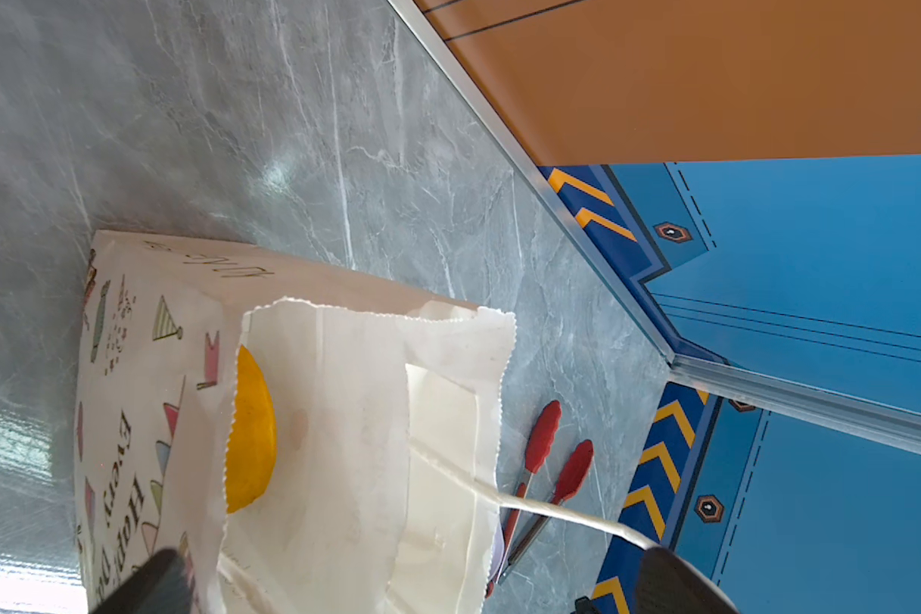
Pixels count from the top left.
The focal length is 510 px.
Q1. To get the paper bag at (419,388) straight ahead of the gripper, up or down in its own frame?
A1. The gripper should go down.

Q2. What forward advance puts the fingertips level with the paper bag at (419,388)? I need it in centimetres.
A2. I'd say 13.3 cm.

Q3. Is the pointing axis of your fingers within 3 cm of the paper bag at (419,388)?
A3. No.

